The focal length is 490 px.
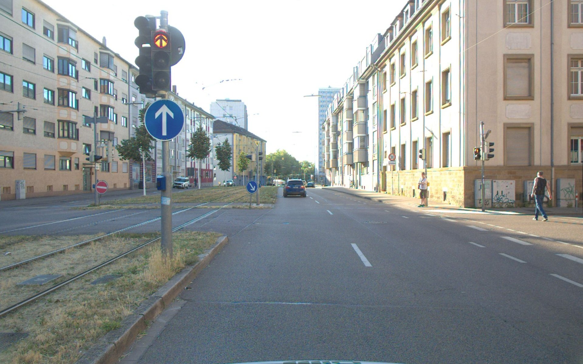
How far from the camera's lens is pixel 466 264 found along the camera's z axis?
8.90 m

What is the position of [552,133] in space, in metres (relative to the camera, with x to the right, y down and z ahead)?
(13.13, -2.26, 25.14)

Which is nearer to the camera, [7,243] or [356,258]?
[356,258]

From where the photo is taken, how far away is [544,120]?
2520 cm

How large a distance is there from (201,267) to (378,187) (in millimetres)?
39492

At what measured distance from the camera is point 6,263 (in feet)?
28.7

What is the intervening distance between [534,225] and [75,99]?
43024mm

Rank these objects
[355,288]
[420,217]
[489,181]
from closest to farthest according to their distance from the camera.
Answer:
1. [355,288]
2. [420,217]
3. [489,181]

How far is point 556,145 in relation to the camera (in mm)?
25207

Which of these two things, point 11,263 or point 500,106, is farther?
point 500,106

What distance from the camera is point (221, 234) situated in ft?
39.0

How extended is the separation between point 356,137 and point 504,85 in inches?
1211

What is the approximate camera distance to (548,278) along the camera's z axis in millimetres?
7789

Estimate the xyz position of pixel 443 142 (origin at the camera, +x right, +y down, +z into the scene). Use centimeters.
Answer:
(858, -203, 2866)

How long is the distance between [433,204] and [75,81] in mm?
36048

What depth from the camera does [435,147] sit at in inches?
1171

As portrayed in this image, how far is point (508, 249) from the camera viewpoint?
421 inches

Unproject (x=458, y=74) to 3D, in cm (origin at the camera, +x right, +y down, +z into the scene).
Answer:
(859, -531, 2600)

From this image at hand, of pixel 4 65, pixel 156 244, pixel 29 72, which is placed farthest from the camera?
pixel 29 72

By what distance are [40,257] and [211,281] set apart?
365 centimetres

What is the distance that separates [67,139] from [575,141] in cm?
4060

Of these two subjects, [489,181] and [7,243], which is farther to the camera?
[489,181]

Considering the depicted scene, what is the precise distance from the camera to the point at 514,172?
82.5ft
